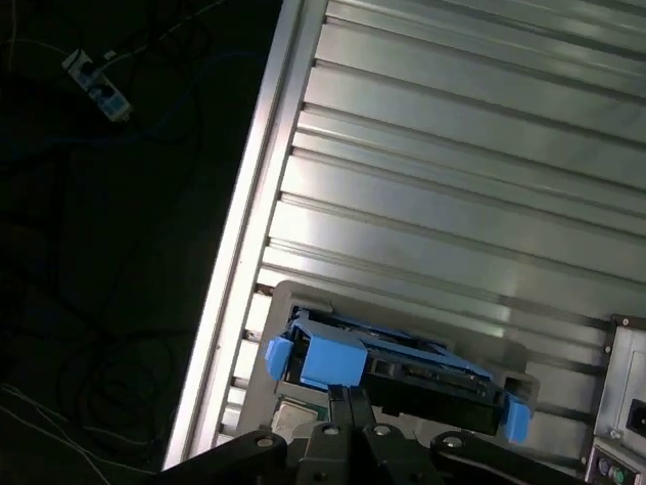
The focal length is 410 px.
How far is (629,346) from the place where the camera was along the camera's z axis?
13.01 inches

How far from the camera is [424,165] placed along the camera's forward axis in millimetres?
347

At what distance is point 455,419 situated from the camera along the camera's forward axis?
0.597ft

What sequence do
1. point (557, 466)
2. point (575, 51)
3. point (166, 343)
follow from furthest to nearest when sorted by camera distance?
1. point (166, 343)
2. point (575, 51)
3. point (557, 466)

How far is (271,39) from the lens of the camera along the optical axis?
120.6cm

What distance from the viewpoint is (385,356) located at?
0.189m

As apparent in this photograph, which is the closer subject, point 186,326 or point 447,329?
point 447,329

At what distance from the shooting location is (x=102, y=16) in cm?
117.8

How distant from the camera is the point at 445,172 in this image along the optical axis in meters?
0.347

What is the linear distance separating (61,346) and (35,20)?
946 millimetres

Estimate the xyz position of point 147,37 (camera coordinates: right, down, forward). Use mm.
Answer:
(-516, -603, 1184)

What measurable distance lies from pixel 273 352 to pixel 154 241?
1089mm

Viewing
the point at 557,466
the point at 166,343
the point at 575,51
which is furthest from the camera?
the point at 166,343

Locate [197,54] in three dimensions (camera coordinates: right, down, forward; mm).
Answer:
(-370, -555, 1193)

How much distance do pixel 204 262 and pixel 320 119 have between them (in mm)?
898

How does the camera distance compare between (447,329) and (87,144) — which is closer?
(447,329)

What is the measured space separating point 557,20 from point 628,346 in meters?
0.287

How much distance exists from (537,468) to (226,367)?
0.906ft

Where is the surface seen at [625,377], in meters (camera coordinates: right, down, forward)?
(0.248, 0.110, 0.327)

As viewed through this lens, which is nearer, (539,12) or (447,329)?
(447,329)

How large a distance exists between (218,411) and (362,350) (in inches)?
8.05

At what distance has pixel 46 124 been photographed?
1.154 meters

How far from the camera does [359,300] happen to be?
33.5cm
